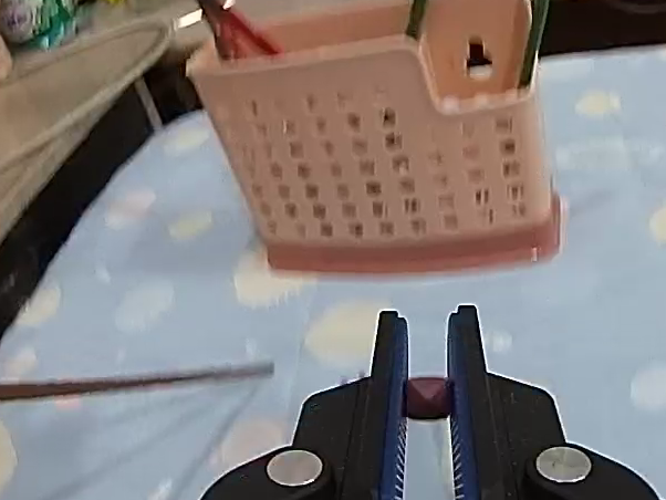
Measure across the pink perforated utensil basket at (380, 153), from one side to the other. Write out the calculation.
Real size ≈ 15.8 cm
Edges: (354, 5), (394, 272)
Size in the image = √((394 - 354)² + (272 - 5)²) = 270 px
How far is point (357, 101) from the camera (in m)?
0.35
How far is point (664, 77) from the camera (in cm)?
52.3
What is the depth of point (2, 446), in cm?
34.0
